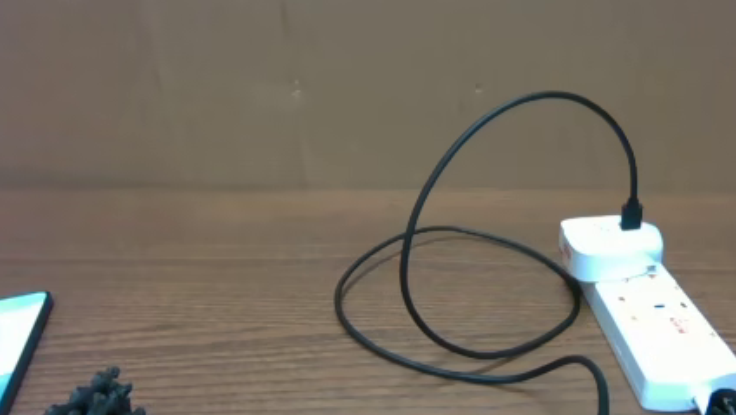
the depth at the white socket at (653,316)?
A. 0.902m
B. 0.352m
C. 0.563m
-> B. 0.352m
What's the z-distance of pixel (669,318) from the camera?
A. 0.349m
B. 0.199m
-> A. 0.349m
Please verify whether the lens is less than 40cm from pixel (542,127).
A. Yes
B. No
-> B. No
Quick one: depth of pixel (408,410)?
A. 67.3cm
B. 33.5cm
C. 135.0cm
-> B. 33.5cm
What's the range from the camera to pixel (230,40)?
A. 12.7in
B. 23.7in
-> B. 23.7in
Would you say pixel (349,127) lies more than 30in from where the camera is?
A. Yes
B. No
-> B. No
